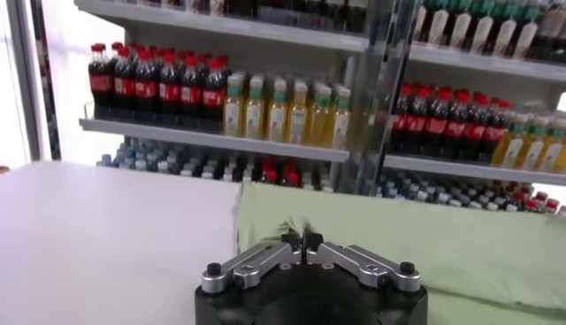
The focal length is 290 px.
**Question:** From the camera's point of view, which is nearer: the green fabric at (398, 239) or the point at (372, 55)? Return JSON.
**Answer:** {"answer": "green fabric at (398, 239)"}

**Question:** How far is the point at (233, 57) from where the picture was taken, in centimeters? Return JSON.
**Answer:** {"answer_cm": 121.0}

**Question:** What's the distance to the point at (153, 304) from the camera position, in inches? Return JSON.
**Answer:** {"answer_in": 9.0}

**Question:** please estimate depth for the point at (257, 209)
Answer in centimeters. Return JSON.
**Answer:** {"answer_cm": 38.7}

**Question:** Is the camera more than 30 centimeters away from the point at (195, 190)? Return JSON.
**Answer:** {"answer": true}

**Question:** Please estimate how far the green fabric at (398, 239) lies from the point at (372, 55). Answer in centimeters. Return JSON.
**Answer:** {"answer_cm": 68.5}

